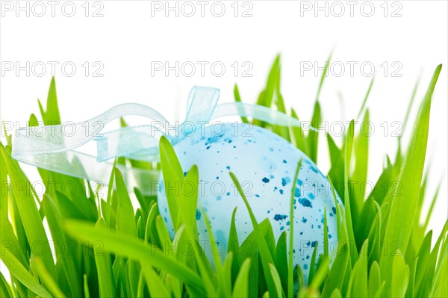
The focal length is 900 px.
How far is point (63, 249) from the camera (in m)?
0.273
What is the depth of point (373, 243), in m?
0.263
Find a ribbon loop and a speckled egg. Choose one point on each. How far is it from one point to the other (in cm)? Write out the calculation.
Ribbon loop: at (126, 138), depth ≈ 29.7 cm
Speckled egg: at (258, 187), depth ≈ 26.1 cm
Difference in the image plane ≈ 4.5 cm
Depth difference = 29.7 − 26.1 = 3.6 cm
Straight-line distance = √(difference in the image plane² + depth difference²) = √(4.5² + 3.6²) = 5.8 cm
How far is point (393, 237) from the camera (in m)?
0.252
